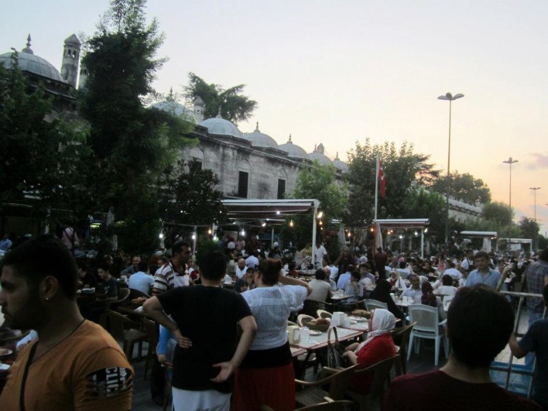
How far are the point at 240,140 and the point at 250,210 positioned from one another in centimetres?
1279

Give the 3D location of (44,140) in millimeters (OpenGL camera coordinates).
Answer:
(-5751, 1625, -11281)

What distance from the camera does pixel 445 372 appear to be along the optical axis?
1583 mm

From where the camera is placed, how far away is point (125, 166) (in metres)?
18.0

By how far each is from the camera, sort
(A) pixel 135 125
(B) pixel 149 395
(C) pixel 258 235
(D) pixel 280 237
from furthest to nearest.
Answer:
(C) pixel 258 235
(D) pixel 280 237
(A) pixel 135 125
(B) pixel 149 395

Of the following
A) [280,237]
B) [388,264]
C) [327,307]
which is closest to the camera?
[327,307]

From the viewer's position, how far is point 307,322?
6.64 m

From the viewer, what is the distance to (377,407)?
5.71 meters

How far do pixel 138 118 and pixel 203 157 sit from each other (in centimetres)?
1114

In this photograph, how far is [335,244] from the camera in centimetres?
2381

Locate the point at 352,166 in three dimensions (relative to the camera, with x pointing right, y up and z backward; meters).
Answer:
(6.15, 3.09, -35.25)

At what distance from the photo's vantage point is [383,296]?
27.7ft

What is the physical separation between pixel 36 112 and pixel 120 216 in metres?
6.00

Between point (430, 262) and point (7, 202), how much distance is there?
49.0 feet

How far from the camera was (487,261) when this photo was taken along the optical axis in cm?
757

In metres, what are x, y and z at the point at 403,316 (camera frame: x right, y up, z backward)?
(2.34, -2.01, -8.15)

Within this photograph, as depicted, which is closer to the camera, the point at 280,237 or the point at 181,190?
the point at 181,190

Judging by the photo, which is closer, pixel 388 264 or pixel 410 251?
pixel 388 264

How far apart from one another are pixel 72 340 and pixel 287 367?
2393 millimetres

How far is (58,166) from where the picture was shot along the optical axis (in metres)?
12.1

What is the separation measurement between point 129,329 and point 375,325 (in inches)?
193

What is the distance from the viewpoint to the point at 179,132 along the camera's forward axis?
2122 centimetres

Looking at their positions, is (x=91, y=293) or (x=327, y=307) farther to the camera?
(x=327, y=307)
